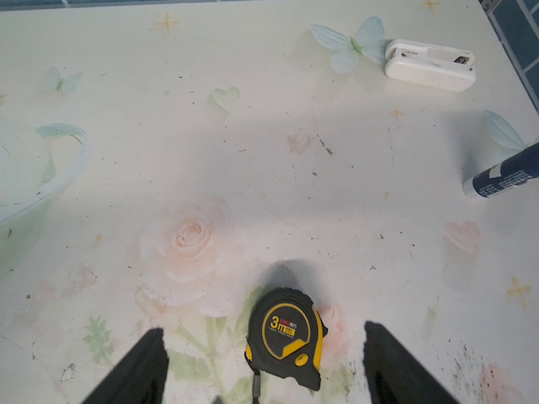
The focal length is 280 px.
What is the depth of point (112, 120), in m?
0.318
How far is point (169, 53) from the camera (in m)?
0.358
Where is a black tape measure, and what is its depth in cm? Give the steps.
Pixel: (288, 330)
Opposite edges: (247, 340), (321, 348)
Size in pixels = √((321 − 247)² + (348 − 340)²) = 74 px
Real size ≈ 6.0 cm
Distance from the camera = focal length × real size / size in pixels = 280 × 6.0 / 74 = 22.7 cm
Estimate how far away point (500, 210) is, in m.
0.306
